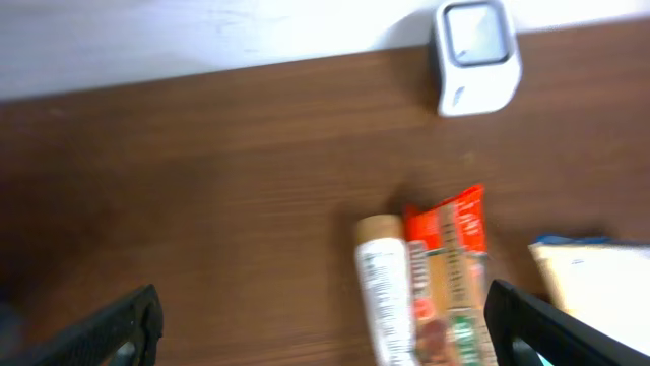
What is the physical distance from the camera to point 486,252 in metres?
0.36

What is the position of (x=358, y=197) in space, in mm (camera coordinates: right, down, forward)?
(38, 17, 401)

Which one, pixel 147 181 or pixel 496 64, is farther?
pixel 147 181

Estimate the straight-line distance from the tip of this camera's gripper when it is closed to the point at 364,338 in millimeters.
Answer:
266

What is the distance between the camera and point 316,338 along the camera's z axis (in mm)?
333

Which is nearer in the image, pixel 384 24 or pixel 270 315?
pixel 270 315

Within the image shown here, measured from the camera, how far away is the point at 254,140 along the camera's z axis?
1.494 feet

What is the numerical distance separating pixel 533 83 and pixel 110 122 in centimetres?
61.9

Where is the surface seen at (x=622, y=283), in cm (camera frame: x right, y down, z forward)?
(25.5, 8.6, 28.2)

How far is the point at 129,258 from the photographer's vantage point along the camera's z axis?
1.287 feet

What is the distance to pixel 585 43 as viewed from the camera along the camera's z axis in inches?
18.79

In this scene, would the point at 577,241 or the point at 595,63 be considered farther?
the point at 595,63

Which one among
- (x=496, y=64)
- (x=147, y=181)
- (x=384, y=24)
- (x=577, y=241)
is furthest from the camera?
(x=384, y=24)

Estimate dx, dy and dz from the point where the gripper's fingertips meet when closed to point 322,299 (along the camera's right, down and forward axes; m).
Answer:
(-0.003, 0.089, 0.255)

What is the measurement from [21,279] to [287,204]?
332mm

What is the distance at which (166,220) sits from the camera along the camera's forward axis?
1.352 ft

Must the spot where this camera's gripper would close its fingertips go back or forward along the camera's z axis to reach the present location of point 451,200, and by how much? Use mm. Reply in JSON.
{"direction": "forward", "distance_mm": 231}

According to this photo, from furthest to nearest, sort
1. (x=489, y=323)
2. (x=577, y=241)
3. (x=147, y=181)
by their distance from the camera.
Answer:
(x=147, y=181) → (x=577, y=241) → (x=489, y=323)

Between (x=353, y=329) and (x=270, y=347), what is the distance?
0.09 m

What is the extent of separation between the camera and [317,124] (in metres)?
0.46

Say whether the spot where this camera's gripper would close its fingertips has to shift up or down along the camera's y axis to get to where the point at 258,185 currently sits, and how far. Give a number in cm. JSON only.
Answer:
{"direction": "up", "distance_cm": 3.2}

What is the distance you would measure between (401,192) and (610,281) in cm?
20.8

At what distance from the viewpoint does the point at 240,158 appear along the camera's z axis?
44.4 cm

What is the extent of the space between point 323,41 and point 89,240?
16.39 inches

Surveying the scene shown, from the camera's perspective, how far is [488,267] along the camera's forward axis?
1.144ft

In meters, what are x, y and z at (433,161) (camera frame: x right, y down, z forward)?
(0.134, -0.029, 0.414)

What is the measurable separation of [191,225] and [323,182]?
171 mm
